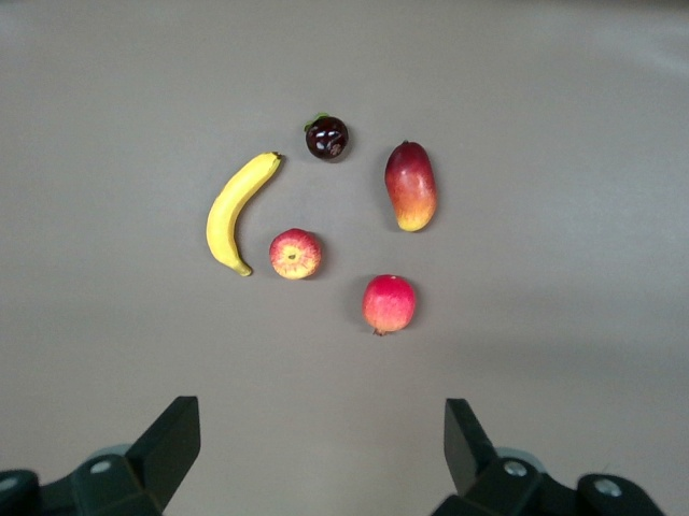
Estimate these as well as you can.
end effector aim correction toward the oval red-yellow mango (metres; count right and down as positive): (+0.09, -0.13)
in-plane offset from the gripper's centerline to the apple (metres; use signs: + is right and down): (-0.06, -0.04)
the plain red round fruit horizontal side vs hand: right
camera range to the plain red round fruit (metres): 0.57
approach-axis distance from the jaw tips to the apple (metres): 0.42
